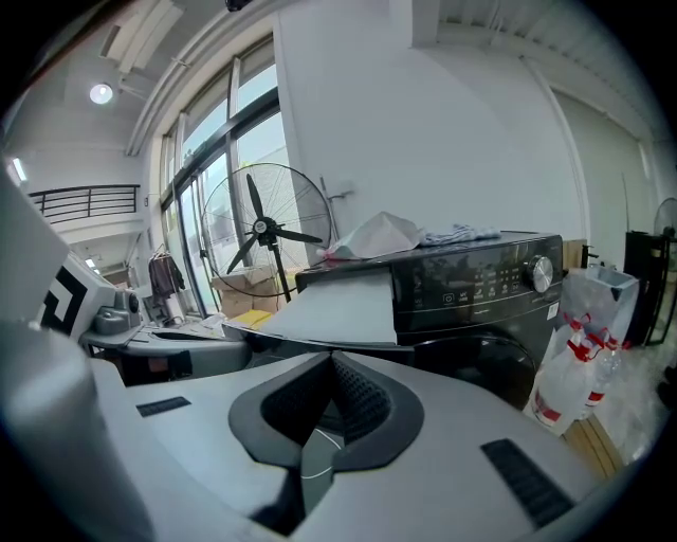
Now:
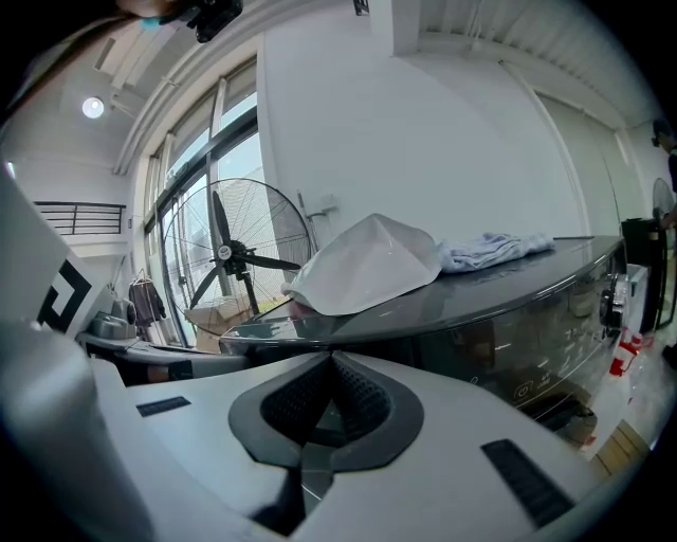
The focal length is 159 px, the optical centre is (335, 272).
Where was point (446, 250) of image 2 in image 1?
[424, 232]
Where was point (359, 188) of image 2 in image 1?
[374, 176]
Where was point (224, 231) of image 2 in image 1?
[258, 209]
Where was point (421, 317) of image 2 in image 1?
[397, 257]
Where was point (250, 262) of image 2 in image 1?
[280, 235]
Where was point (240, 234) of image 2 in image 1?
[270, 212]
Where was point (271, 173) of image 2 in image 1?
[295, 155]
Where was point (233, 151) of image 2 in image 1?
[253, 131]
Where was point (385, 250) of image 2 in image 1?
[387, 231]
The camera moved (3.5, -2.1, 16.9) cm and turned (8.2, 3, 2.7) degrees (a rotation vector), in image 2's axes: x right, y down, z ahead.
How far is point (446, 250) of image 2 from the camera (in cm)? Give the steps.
In image 1: (424, 232)
Lens distortion: too large to triangulate
Depth ≈ 18.0 cm
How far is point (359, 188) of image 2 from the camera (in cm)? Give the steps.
In image 1: (374, 176)
Lens distortion: too large to triangulate
Depth ≈ 77.0 cm
